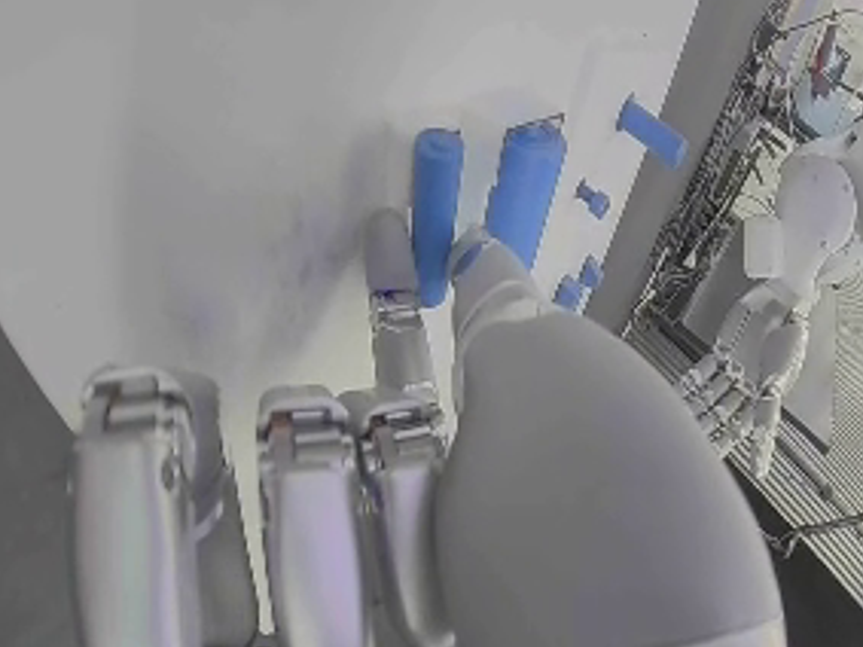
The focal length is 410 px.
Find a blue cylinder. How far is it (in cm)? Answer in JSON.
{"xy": [532, 157], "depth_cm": 13.9}
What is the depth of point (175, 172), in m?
0.075
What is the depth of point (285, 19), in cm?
7.7
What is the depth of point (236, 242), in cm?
9.7
